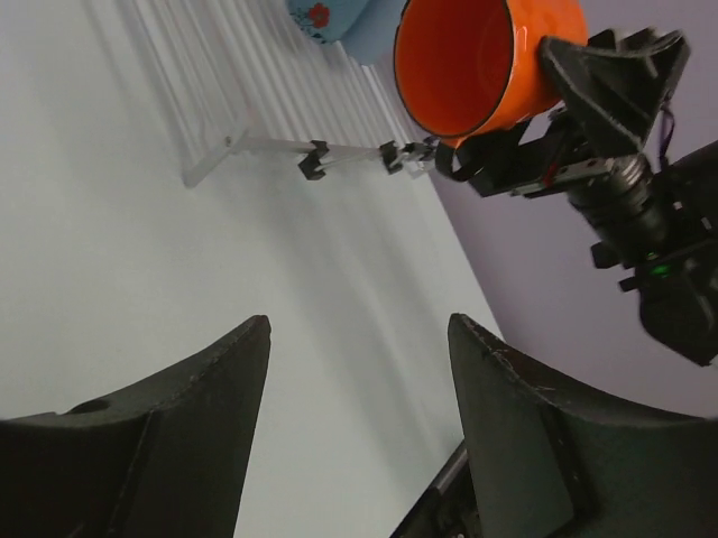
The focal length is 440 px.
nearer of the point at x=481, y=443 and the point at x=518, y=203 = The point at x=481, y=443
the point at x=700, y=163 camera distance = 30.5 cm
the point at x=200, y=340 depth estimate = 33.6 cm
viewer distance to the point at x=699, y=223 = 32.2 cm
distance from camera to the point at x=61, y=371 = 26.0 cm
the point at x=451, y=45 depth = 27.8 cm
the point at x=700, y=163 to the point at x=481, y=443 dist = 30.9 cm
